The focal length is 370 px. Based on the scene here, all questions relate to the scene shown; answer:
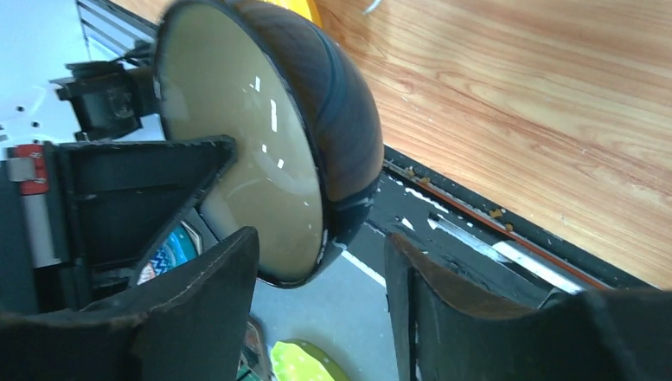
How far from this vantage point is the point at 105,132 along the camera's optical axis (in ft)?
1.380

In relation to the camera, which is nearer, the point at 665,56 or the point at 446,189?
the point at 665,56

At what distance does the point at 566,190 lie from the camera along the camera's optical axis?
0.249m

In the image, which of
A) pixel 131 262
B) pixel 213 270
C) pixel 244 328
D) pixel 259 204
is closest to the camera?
pixel 213 270

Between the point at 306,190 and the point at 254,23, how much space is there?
0.083m

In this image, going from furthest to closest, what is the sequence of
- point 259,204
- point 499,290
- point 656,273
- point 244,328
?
1. point 499,290
2. point 656,273
3. point 259,204
4. point 244,328

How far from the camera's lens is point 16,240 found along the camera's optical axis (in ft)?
0.464

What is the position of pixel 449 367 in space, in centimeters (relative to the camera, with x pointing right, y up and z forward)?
(2.0, -3.1, 6.4)

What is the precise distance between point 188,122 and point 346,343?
396 mm

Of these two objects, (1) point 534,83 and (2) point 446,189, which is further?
(2) point 446,189

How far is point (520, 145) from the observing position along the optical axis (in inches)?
10.11

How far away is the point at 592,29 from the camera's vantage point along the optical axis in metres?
0.206

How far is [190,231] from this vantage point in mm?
662

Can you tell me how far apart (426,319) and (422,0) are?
0.808ft

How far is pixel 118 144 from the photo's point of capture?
17.2 centimetres

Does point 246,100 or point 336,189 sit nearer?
point 336,189

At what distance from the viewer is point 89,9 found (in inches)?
24.40

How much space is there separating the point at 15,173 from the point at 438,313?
6.33 inches

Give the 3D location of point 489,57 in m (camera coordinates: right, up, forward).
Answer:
(0.102, 0.089, 0.247)

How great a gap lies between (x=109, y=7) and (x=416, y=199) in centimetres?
58.4

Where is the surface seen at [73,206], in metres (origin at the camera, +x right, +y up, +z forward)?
(-0.113, -0.007, 0.158)

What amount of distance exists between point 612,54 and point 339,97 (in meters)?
0.172

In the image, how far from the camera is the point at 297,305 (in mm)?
555
